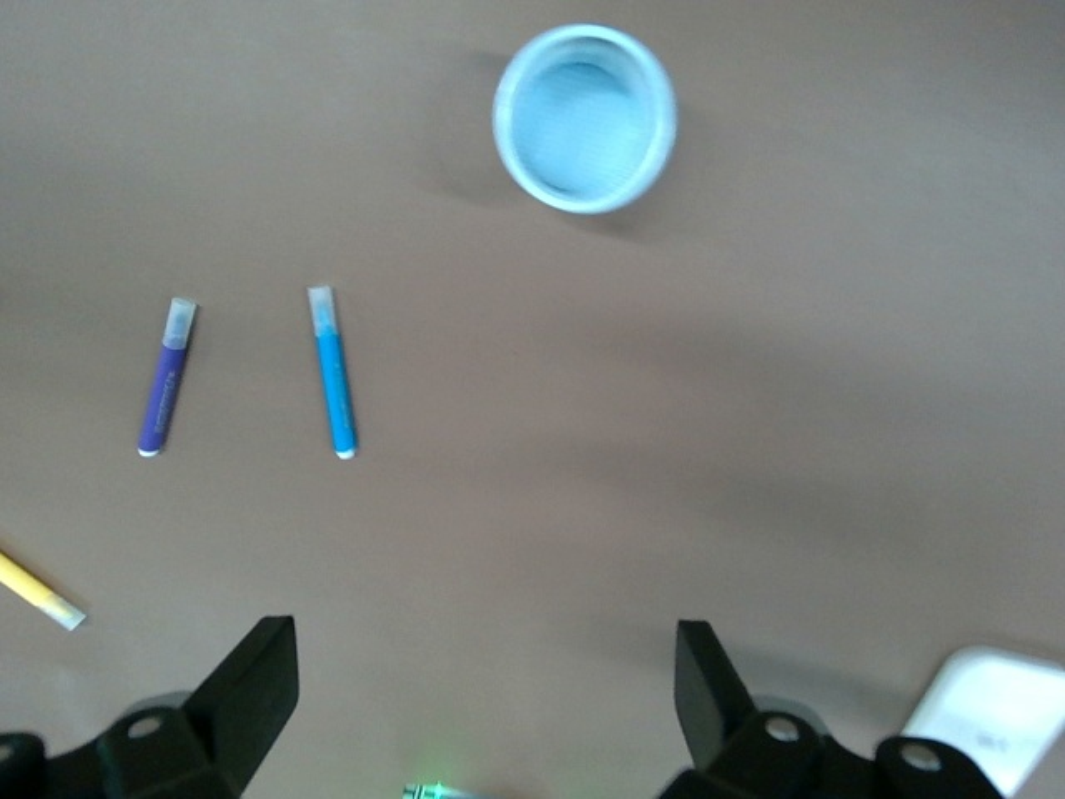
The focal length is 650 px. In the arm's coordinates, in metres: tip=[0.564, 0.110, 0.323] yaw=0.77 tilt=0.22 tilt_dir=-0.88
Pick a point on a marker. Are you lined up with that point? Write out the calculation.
Marker: pixel (183, 308)
Spot straight below the gripper: (524, 336)
Offset right in the image ≈ -0.245 m
Offset up in the image ≈ 0.025 m
Image right, in the arm's axes = (cos(yaw), sin(yaw)) = (cos(0.77), sin(0.77)) = (0.718, 0.696)
Image up, in the arm's axes = (-sin(yaw), cos(yaw)) = (-0.696, 0.718)
Move = offset right * image right + offset up * image up = -0.245 * (0.718, 0.696) + 0.025 * (-0.696, 0.718) = (-0.193, -0.153) m
Target = tip + move = (0.564, 0.110) + (-0.193, -0.153) = (0.371, -0.043) m
Length of the move = sqrt((-0.193)^2 + (-0.153)^2) = 0.246 m
Lined up (within 0.02 m)? 0.246 >= 0.02, so no
